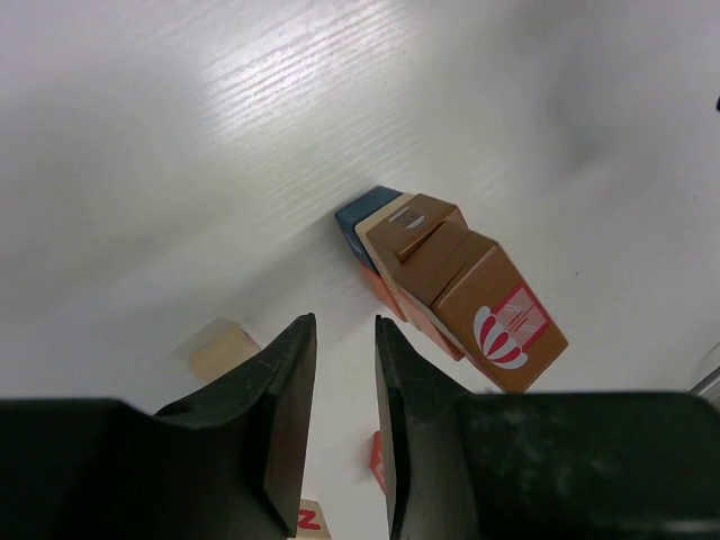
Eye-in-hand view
Could the fingertips reach the brown block @ (311, 520) only by traveling more than 38 centimetres in a straight line? Answer in JSON.
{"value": false}

How should the gripper move laterally to line up with the pale wood block @ (231, 345): to the right or to the left? Answer in JSON.
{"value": "left"}

Advancing 5.6 centimetres: do the gripper fingertips pass the pale wood block @ (231, 345)? Answer in JSON.
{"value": true}

